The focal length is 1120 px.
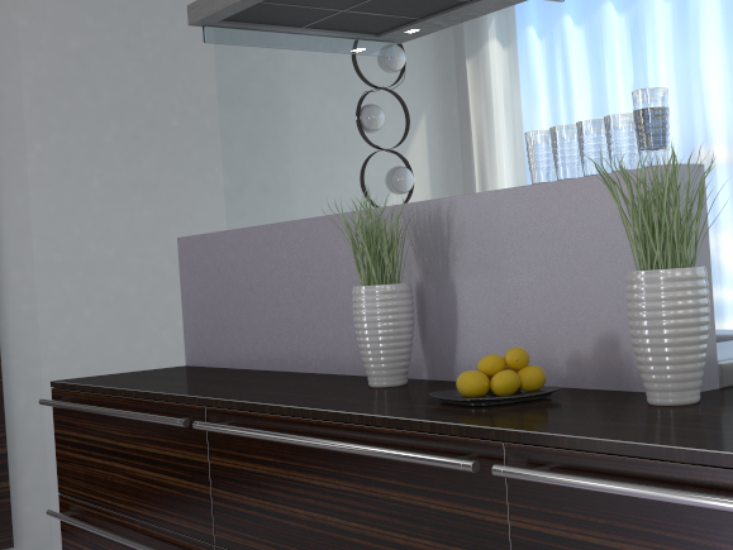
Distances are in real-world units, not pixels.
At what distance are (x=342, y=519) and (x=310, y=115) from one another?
466 cm

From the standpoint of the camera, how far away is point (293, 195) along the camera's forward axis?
6618mm

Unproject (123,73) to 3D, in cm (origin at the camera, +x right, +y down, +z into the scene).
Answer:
(-109, -91, 513)

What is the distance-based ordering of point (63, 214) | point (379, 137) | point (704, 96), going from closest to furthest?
point (63, 214) < point (704, 96) < point (379, 137)

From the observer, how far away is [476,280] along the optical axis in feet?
8.62

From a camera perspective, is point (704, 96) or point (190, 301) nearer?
point (190, 301)

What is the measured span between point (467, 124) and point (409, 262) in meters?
4.51

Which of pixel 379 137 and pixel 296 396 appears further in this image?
pixel 379 137

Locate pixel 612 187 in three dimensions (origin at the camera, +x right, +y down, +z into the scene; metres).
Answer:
(0.46, -0.17, 2.10)

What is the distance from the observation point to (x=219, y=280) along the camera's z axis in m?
3.70

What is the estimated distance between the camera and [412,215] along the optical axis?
9.26 feet

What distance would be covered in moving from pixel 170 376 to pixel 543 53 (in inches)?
149

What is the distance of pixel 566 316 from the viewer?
7.84 feet

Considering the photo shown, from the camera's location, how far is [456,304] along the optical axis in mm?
2695

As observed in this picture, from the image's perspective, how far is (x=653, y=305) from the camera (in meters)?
1.97

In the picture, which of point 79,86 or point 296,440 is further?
point 79,86

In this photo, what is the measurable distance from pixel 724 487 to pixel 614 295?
815 mm

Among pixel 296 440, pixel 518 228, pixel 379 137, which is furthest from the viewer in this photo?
pixel 379 137

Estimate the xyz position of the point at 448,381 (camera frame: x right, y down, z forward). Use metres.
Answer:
(0.20, 0.26, 2.72)

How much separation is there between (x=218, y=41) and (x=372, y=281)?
1615 mm

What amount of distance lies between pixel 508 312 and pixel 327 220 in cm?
78

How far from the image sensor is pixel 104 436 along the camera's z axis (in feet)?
10.9

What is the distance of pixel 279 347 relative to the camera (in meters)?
3.41
